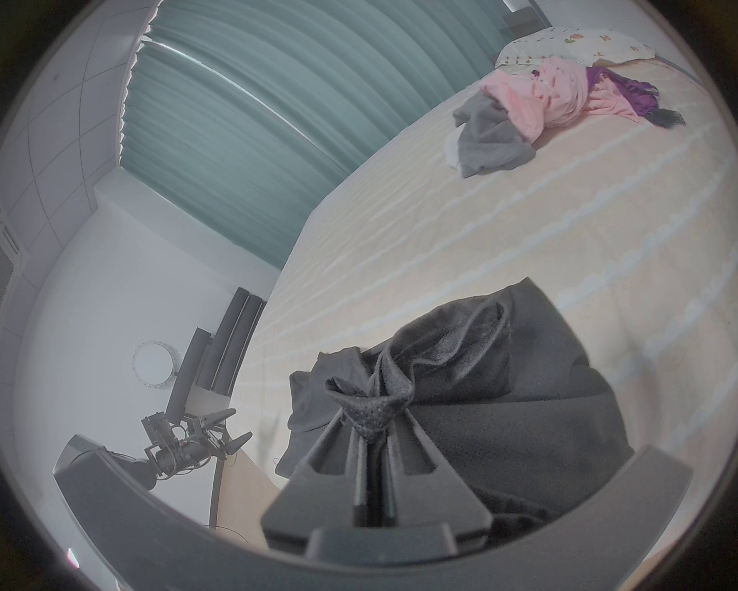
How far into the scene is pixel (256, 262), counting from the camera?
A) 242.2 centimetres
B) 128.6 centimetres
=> A
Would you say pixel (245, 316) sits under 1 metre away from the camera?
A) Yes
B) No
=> B
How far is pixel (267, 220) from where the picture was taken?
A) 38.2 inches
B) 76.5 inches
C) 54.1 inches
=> B
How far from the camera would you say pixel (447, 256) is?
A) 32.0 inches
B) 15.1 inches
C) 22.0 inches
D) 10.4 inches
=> D
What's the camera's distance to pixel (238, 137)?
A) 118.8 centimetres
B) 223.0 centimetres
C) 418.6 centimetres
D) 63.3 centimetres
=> A
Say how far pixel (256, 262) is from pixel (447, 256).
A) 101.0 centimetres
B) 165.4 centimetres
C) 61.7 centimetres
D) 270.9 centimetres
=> D
